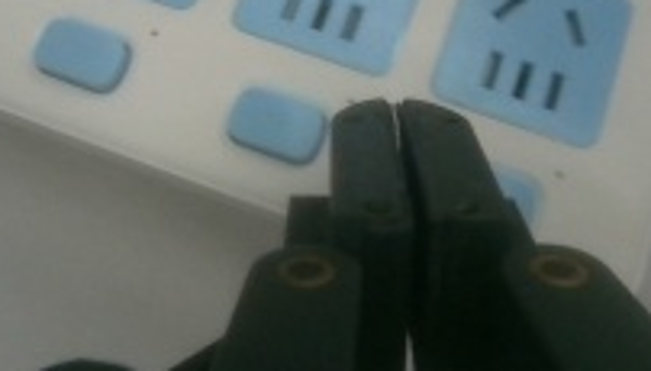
From the camera, point (175, 256) is more distant than point (420, 17) by 2.3 centimeters.
Point (53, 301) is at a depth of 16.0 centimeters.
A straight line from point (365, 143) to point (369, 82) would be 4.6 centimeters long.
Point (365, 143) lies at roughly 9.2 centimeters from the camera.
